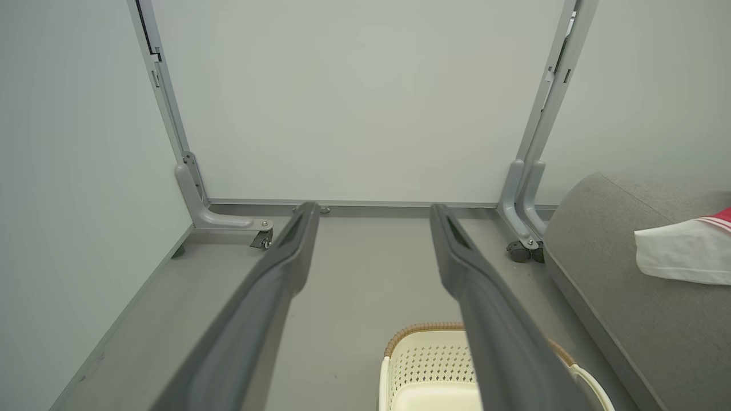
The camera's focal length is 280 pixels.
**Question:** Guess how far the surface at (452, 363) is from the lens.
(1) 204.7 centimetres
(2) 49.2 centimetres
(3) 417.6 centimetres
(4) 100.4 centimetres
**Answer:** 2

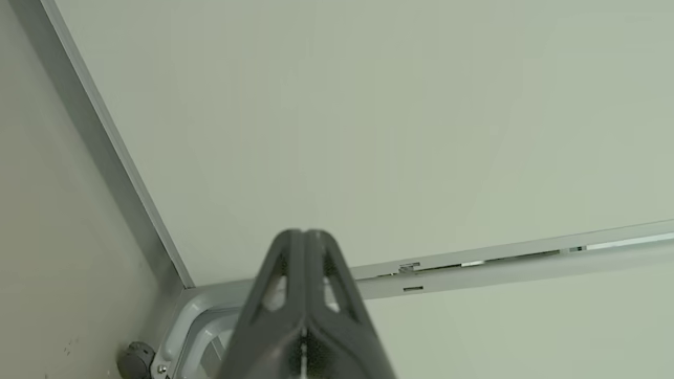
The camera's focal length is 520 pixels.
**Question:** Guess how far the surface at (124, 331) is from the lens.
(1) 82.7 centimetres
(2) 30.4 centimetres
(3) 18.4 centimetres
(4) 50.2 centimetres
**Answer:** 1

